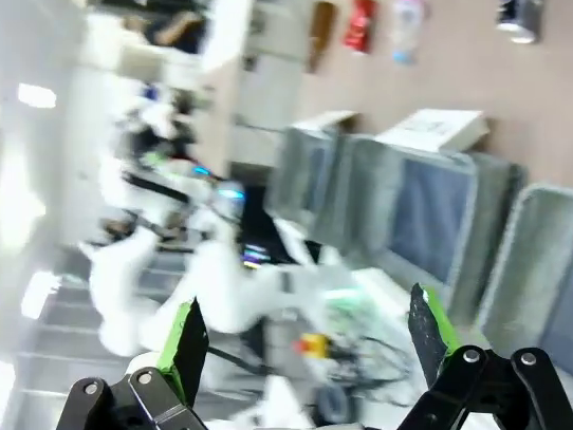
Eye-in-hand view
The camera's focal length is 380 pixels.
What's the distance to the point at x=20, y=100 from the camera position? approx. 294.1 centimeters
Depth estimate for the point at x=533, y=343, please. approx. 36.8 centimeters
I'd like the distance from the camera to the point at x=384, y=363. approx. 85.6 centimeters
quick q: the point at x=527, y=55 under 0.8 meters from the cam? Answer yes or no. yes
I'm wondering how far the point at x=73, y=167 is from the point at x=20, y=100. approx. 216.7 centimeters
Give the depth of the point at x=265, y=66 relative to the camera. approx. 259.4 centimeters
